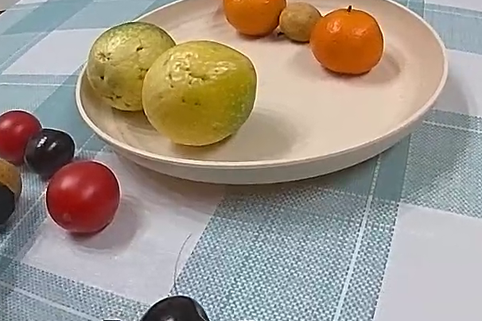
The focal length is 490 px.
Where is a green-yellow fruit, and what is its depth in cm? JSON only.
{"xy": [201, 87], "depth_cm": 19.5}
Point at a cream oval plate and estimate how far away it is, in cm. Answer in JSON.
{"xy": [316, 124], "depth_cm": 22.4}
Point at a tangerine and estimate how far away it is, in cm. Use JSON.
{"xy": [347, 41], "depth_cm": 22.9}
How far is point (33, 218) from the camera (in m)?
0.227
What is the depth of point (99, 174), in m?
0.199
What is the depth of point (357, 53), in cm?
23.1
